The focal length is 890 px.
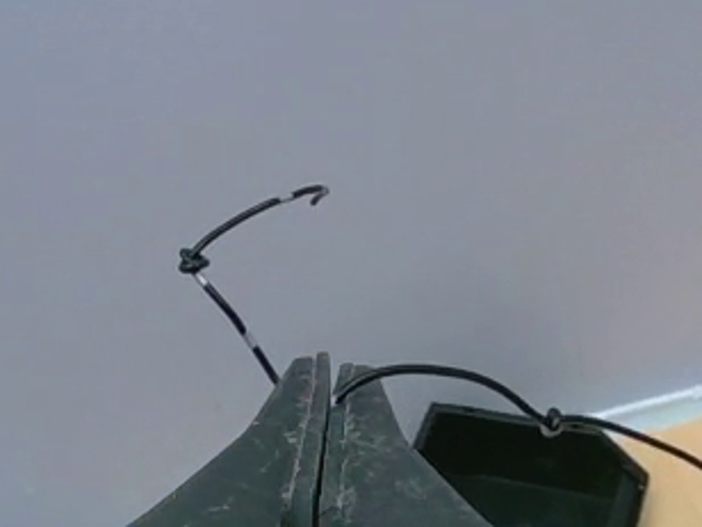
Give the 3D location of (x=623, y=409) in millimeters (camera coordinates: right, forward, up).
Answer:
(248, 804, -133)

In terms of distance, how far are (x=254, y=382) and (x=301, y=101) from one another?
24.6cm

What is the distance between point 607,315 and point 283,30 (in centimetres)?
36.6

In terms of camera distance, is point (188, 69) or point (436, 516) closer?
point (436, 516)

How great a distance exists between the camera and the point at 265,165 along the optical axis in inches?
23.79

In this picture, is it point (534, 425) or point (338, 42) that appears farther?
point (534, 425)

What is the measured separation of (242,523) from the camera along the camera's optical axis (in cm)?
8.1

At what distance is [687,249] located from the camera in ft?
2.330

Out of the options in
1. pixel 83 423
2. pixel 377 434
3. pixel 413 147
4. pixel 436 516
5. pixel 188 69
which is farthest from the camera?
pixel 83 423

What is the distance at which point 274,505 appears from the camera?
86mm

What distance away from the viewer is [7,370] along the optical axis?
667mm

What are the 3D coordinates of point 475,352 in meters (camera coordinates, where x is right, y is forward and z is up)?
(0.103, 0.738, -0.074)

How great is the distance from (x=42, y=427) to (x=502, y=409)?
384 mm

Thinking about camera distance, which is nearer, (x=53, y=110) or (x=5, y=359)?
(x=53, y=110)

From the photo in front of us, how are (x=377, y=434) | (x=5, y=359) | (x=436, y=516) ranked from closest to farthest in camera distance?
(x=436, y=516) < (x=377, y=434) < (x=5, y=359)

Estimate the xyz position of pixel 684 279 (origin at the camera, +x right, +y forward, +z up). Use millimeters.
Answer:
(276, 728, -13)

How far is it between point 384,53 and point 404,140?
0.065 metres

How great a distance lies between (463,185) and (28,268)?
0.309 m

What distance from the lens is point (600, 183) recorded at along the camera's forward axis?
2.159ft

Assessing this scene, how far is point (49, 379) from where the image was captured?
2.227ft

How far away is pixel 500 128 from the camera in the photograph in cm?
61.7

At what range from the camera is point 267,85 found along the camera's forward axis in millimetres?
570

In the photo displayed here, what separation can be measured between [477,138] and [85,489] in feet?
1.444
